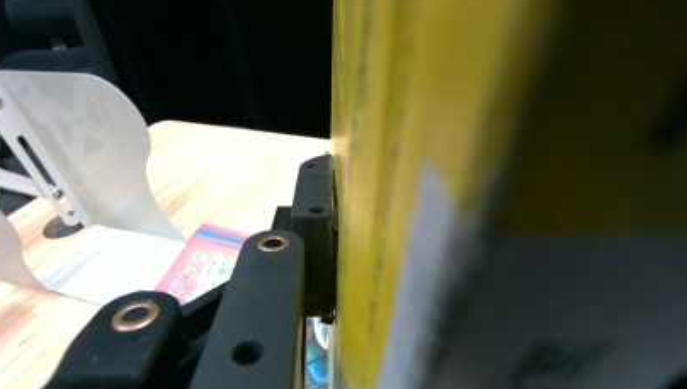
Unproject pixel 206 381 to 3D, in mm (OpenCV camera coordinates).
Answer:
(-18, 25, 49)

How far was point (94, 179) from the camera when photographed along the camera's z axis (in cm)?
34.6

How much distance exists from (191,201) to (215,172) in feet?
0.202

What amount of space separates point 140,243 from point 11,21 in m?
2.028

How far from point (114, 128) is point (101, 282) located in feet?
0.472

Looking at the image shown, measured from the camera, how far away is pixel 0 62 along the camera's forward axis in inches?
63.53

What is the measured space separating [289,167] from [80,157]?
0.736 ft

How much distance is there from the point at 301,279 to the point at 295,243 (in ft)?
0.038

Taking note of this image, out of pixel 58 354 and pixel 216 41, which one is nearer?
pixel 58 354

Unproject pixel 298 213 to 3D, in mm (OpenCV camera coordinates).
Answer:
(-11, 5, 90)

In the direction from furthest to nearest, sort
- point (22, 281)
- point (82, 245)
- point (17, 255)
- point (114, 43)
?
point (114, 43) > point (82, 245) > point (22, 281) > point (17, 255)

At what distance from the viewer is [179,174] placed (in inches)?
18.75

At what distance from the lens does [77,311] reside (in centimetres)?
30.9

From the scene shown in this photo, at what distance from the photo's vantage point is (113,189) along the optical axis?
0.347 meters

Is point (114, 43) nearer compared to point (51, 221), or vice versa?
point (51, 221)

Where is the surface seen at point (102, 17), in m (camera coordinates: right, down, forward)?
(-0.770, -0.566, 1.164)

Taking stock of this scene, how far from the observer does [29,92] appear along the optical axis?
0.299 metres

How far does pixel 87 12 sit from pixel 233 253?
4.228ft

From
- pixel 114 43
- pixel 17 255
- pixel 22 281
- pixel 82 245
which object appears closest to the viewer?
pixel 17 255

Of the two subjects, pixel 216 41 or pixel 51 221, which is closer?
pixel 51 221

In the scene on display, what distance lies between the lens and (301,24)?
1154 mm

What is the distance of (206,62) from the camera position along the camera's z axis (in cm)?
130.9

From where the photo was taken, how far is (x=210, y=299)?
7.7cm
